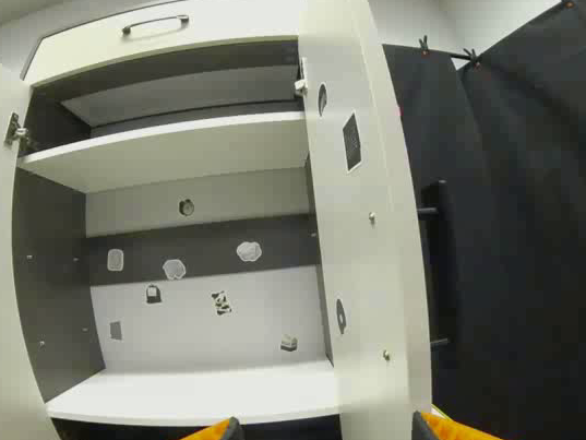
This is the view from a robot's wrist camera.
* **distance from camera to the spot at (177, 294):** 71cm
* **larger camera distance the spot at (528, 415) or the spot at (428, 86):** the spot at (428, 86)
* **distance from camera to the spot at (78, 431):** 43cm
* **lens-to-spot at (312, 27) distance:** 35cm
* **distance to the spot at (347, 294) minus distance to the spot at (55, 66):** -17cm
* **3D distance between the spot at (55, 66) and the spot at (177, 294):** 59cm
